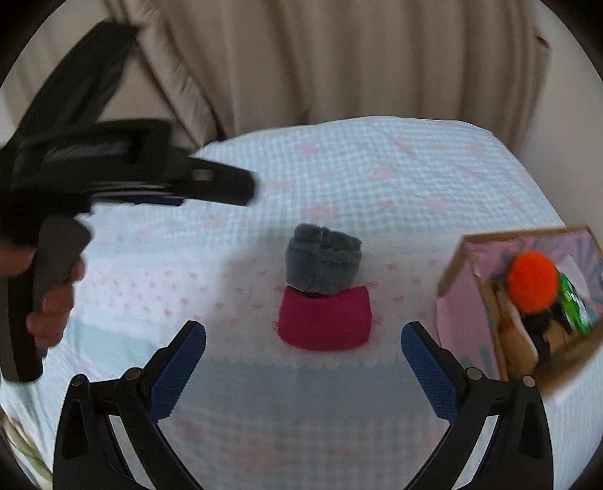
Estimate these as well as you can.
**What's the distance from my viewpoint to the cardboard box at (458, 301)?
(A) 47.8 centimeters
(B) 32.3 centimeters
(C) 21.9 centimeters**
(C)

**What's the distance from my viewpoint to the spot at (485, 317)?
(A) 16.3 centimeters
(B) 4.0 centimeters
(C) 8.1 centimeters
(D) 32.9 centimeters**
(A)

**What's the distance from my viewpoint to the spot at (438, 221)?
(A) 103.5 centimeters
(B) 58.8 centimeters
(C) 33.5 centimeters
(D) 182.1 centimeters**
(C)

